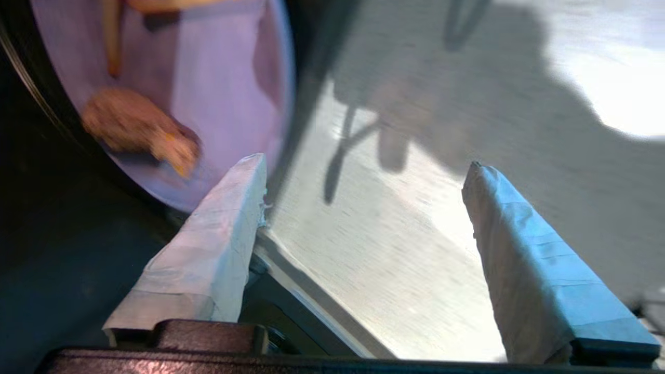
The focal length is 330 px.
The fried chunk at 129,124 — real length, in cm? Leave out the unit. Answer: 8.1
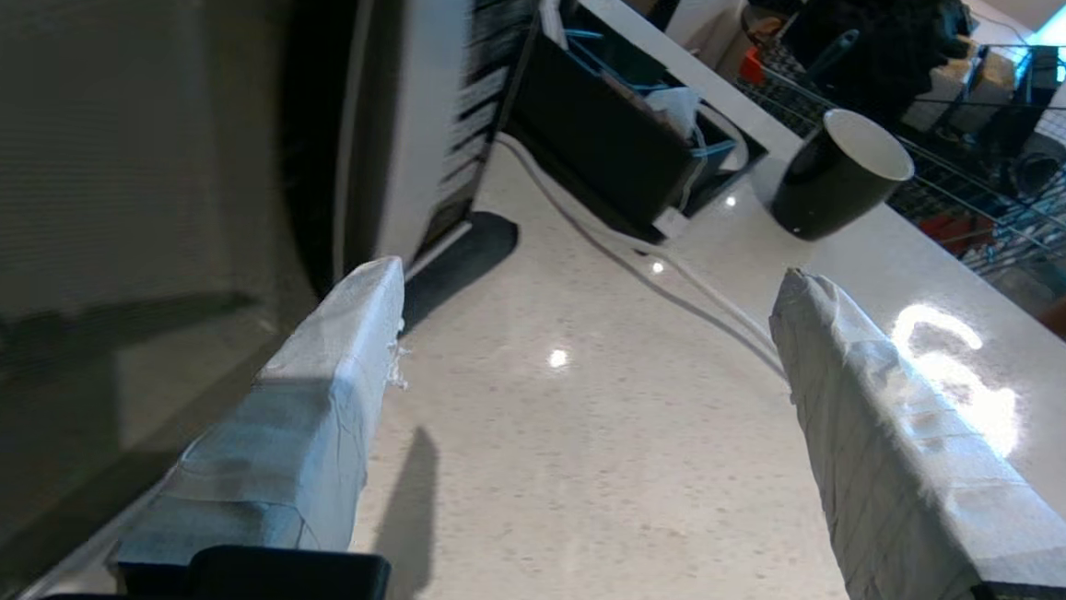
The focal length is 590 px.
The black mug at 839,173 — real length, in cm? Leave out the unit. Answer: 13.3
